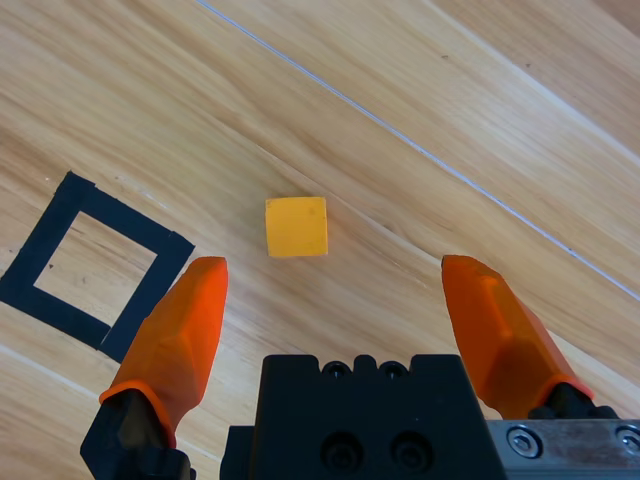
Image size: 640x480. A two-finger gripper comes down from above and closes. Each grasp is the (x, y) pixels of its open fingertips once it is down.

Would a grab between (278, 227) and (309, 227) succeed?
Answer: No

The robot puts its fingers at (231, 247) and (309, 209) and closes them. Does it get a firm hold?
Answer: No

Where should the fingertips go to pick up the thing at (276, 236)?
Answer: [[252, 228], [335, 226]]

